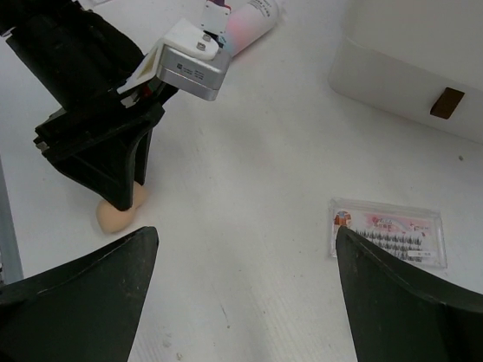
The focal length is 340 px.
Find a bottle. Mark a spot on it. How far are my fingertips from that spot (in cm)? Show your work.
Where the fingertips would meet: at (245, 237), depth ≈ 14.9 cm
Bottle: at (253, 20), depth ≈ 42.3 cm
Forward = object depth - fingertip depth = 42.3 - 14.9 = 27.4 cm
Right of the fingertips ≈ -0.2 cm
Down from the fingertips ≈ -24.1 cm
Distance = √(forward² + right² + down²) = √(27.4² + (-0.2)² + (-24.1)²) = 36.5 cm
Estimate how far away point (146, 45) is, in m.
0.44
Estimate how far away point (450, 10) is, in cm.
21.5
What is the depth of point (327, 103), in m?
0.42
